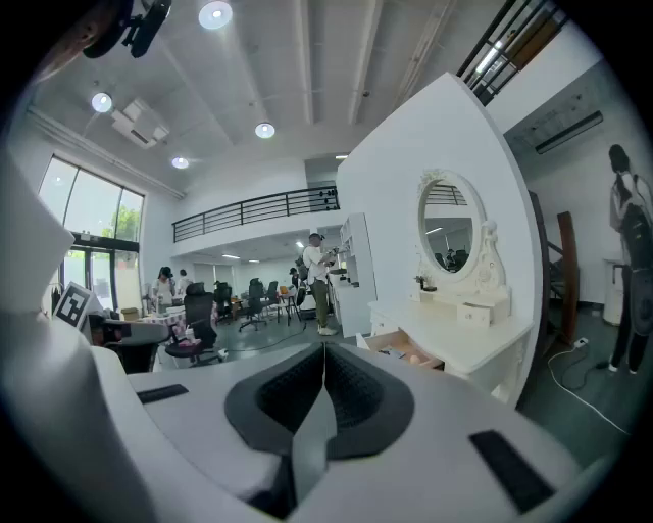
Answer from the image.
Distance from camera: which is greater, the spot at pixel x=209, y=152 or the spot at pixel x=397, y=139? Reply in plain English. I'd go with the spot at pixel x=209, y=152.
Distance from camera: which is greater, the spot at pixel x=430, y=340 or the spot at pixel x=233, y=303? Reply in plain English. I'd go with the spot at pixel x=233, y=303.
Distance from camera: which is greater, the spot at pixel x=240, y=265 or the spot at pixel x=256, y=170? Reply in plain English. I'd go with the spot at pixel x=240, y=265.
